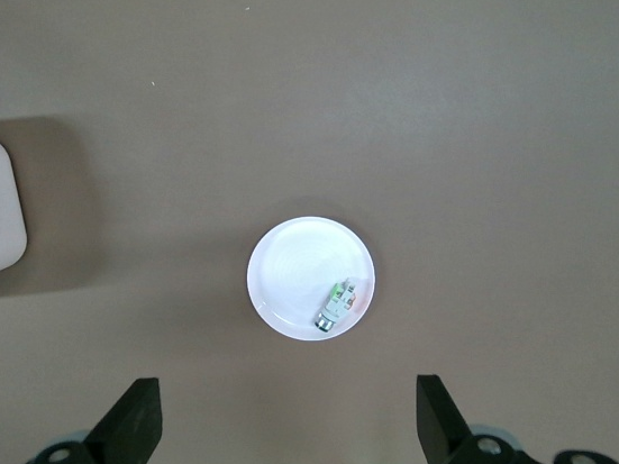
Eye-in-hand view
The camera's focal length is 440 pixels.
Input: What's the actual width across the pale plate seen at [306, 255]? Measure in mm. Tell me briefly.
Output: The width across the pale plate seen at [306, 255] works out to 183 millimeters.
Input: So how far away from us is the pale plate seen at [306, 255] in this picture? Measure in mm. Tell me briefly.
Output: The pale plate seen at [306, 255] lies at roughly 631 millimeters from the camera.
